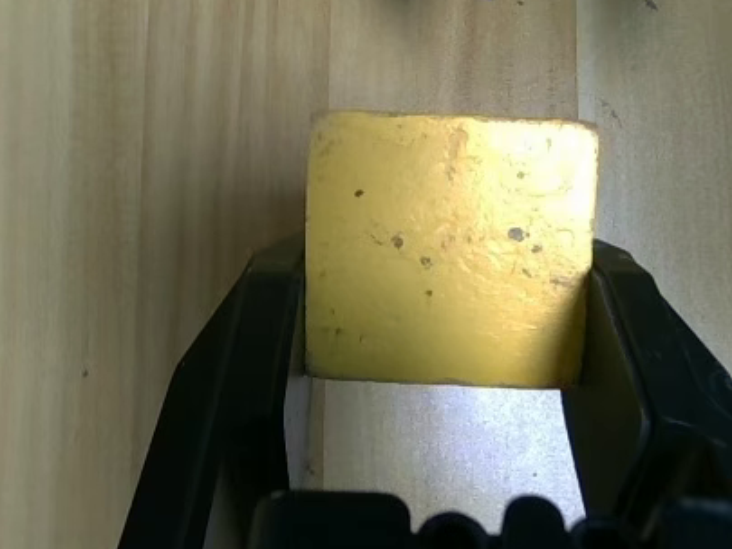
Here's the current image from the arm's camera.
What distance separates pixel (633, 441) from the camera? 8.0 centimetres
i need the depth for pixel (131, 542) 6.7 centimetres
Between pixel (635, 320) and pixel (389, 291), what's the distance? 3.3 centimetres
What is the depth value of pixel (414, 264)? 9.9 centimetres
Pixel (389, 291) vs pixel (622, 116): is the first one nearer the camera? yes
